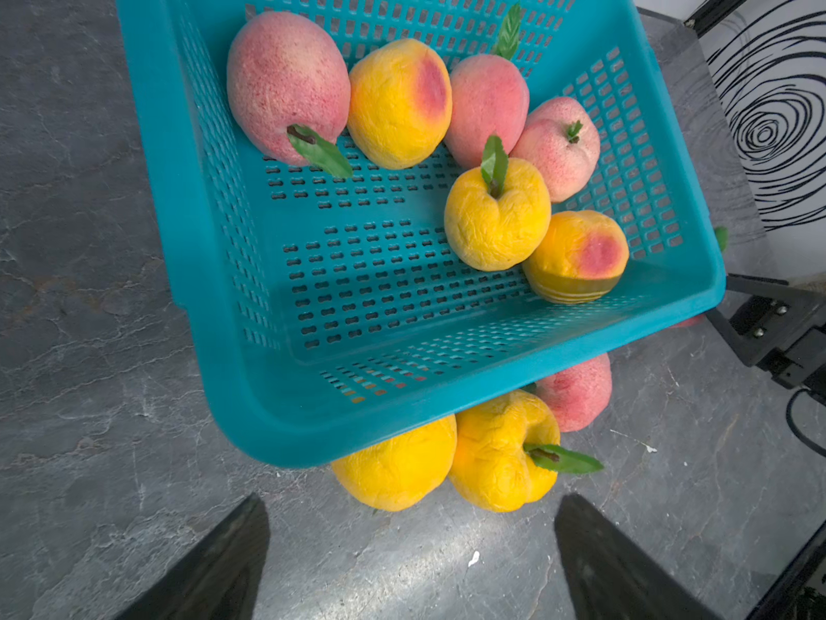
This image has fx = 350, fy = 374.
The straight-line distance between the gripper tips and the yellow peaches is 8.5 centimetres.
